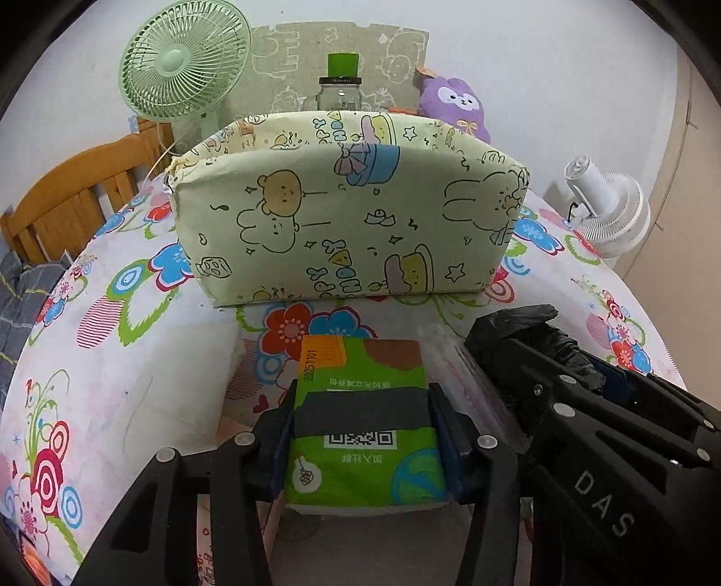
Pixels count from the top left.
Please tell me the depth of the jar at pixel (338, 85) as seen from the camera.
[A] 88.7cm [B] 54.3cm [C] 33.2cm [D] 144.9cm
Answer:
C
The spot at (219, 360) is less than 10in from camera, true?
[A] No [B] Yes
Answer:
B
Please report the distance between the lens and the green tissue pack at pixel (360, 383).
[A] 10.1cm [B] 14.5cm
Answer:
A
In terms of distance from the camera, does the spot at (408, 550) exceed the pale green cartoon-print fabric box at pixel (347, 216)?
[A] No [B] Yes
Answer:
A
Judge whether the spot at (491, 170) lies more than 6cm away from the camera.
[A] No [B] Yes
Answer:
B
